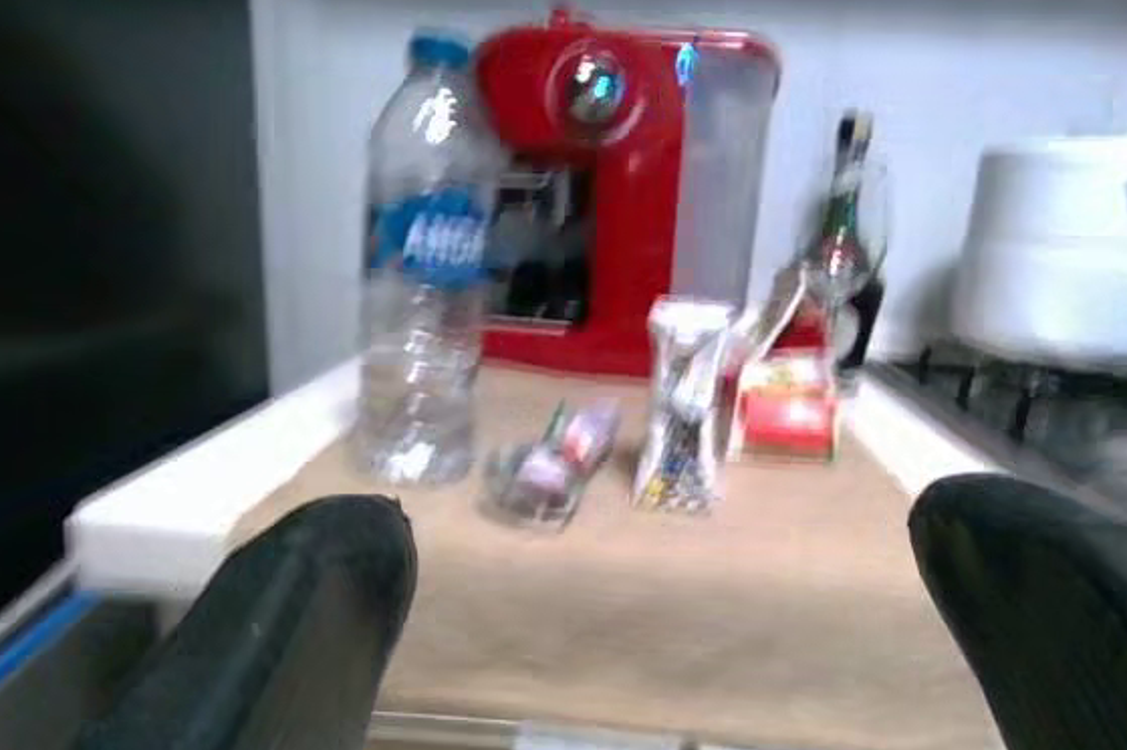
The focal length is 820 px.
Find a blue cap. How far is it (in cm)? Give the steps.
Location: (432, 47)
Edge pixels: (409, 46), (470, 51)
Size in pixels = sqrt((470 - 409)^2 + (51 - 46)^2) = 61 px
Real size ≈ 2.7 cm
Distance = focal length * real size / size in pixels = 820 * 2.7 / 61 = 36.3 cm
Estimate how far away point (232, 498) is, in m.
0.38
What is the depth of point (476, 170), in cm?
37.7
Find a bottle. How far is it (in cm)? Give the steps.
Location: (438, 162)
Edge pixels: (419, 483), (443, 36)
Size in pixels = sqrt((443 - 419)^2 + (483 - 36)^2) = 448 px
Real size ≈ 20.7 cm
Distance = focal length * real size / size in pixels = 820 * 20.7 / 448 = 37.9 cm
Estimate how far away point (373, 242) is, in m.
0.38
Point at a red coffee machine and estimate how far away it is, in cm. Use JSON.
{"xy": [634, 132], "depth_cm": 61.3}
